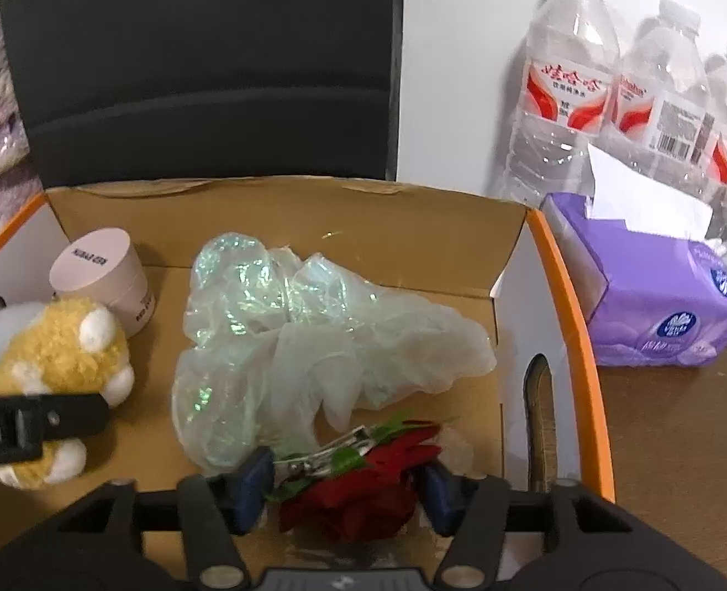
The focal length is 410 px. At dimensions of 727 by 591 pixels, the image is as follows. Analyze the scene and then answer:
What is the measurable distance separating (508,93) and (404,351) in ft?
0.74

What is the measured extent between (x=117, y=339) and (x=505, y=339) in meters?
0.19

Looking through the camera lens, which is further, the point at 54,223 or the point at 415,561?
the point at 54,223

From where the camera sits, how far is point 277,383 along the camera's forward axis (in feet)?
0.52

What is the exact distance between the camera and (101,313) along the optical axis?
0.16m

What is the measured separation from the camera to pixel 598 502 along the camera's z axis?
0.07m

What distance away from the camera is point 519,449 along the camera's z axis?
6.17 inches

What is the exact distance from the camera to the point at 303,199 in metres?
0.21

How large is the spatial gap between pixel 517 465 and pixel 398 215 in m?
0.14

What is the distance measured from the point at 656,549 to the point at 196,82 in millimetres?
244

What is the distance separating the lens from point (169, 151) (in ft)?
0.68

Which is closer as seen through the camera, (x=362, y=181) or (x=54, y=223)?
(x=362, y=181)

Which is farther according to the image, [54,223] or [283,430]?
[54,223]

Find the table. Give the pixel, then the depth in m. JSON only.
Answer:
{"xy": [675, 458], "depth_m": 0.170}

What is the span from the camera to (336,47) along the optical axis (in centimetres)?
16.3

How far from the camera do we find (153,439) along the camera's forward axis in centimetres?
17.1

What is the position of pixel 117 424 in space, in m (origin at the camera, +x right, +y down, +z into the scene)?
(-0.126, 0.062, 0.176)

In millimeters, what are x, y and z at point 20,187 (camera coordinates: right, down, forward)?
(-295, -110, 258)
